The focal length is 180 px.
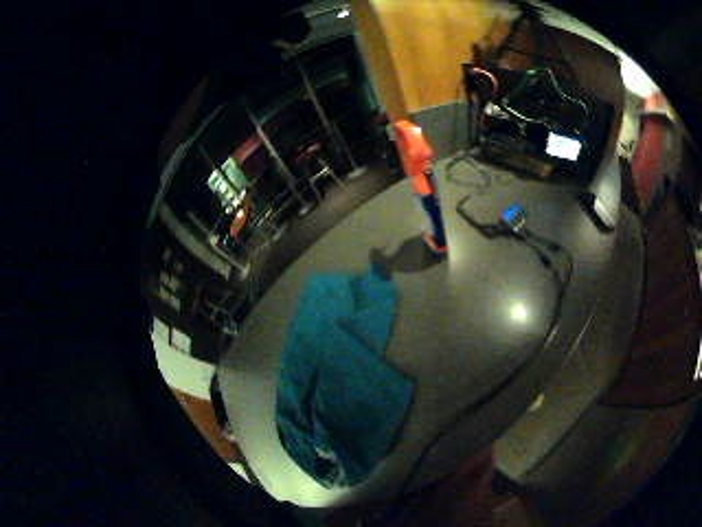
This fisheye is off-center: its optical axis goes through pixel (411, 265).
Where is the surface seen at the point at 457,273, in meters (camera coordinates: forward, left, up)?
(0.324, -0.084, -0.014)

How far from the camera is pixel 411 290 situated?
1.086ft

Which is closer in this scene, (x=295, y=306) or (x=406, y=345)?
(x=406, y=345)

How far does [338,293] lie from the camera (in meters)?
0.34

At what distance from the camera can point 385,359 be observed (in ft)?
0.90

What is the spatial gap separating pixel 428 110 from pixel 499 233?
43.0cm

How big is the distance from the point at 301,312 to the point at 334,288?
114mm

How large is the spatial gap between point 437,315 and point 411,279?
0.285 ft

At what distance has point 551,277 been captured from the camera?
0.869ft

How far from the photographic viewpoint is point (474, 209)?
39.7 centimetres

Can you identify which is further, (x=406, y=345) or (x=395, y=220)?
(x=395, y=220)

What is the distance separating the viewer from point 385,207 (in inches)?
19.29

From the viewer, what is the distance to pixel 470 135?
545 mm

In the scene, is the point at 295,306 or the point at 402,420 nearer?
the point at 402,420

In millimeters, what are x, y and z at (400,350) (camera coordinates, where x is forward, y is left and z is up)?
(279, 19, -141)

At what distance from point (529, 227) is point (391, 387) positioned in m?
0.41

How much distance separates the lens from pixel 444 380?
0.23 metres

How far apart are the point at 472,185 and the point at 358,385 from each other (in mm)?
534

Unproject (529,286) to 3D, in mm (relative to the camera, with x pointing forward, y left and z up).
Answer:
(271, -208, -37)

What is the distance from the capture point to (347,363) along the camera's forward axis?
0.900ft

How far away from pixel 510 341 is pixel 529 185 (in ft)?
1.38
